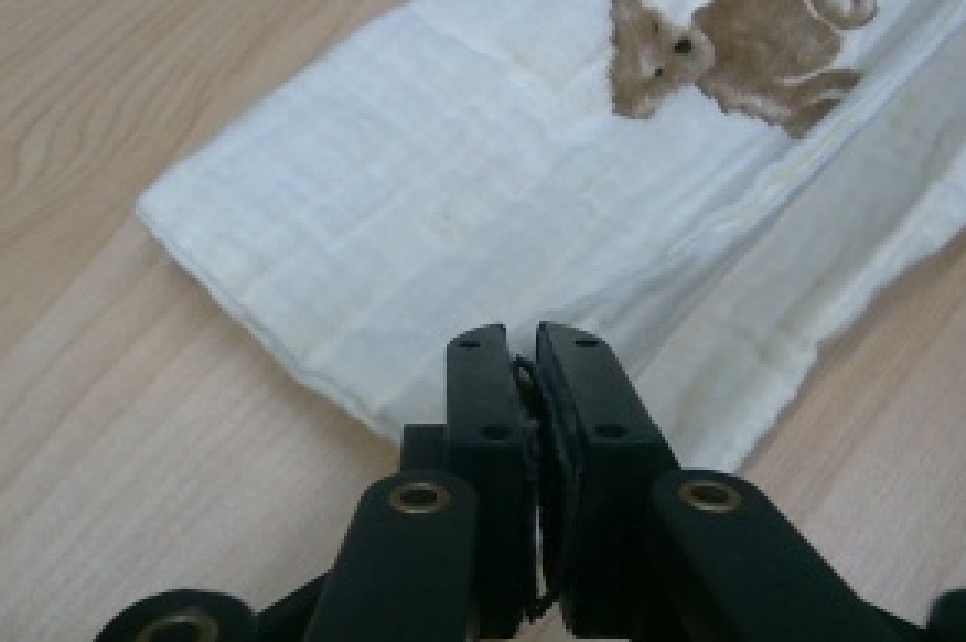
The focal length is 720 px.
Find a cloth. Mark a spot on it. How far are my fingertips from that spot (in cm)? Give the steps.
Where the fingertips would meet: at (534, 409), depth ≈ 11.2 cm
Cloth: at (431, 196), depth ≈ 17.1 cm
Forward = object depth - fingertip depth = 17.1 - 11.2 = 5.9 cm
Right of the fingertips ≈ -1.9 cm
Down from the fingertips ≈ -5.0 cm
Straight-line distance = √(forward² + right² + down²) = √(5.9² + (-1.9)² + (-5.0)²) = 8.0 cm
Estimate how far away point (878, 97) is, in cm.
18.0
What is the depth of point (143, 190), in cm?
17.6
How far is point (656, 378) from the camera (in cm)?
15.3
